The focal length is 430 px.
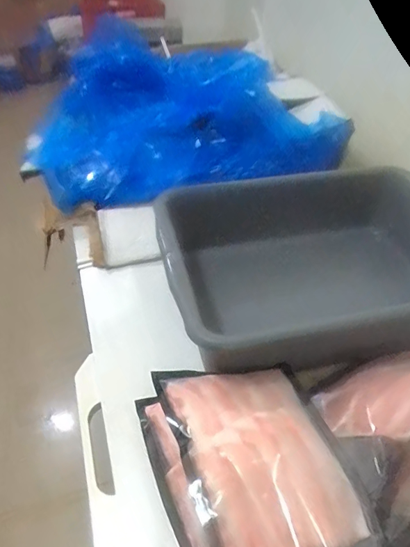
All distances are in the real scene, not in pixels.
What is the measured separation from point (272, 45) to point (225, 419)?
3.550ft

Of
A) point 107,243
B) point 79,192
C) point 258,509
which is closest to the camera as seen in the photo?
point 258,509

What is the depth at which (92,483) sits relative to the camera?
0.558 m

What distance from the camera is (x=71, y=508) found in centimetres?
151.5

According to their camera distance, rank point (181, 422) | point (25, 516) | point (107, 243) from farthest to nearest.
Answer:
point (25, 516), point (107, 243), point (181, 422)

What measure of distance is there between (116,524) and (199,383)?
0.636 ft

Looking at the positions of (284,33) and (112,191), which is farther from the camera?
(284,33)

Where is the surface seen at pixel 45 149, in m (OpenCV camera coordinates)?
(-0.373, -0.290, 1.003)

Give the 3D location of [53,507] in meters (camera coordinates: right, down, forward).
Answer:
(-0.537, 0.831, 1.523)

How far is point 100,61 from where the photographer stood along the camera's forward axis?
104.1 cm

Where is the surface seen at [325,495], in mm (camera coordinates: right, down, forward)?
(128, 236, 456)

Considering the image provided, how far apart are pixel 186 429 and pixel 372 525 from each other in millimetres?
218

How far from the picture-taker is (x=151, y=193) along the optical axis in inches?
44.20

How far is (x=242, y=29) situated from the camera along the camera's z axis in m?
1.156

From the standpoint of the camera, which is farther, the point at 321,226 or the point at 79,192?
the point at 79,192

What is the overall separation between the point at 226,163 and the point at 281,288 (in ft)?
1.093

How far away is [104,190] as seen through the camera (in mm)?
1040

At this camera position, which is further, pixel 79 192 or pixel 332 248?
pixel 79 192

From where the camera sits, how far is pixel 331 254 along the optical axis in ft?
2.968

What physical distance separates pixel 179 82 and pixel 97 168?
0.340 meters

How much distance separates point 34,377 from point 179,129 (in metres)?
1.268

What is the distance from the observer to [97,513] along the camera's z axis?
0.528 metres

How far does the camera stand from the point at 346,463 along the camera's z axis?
19.20 inches
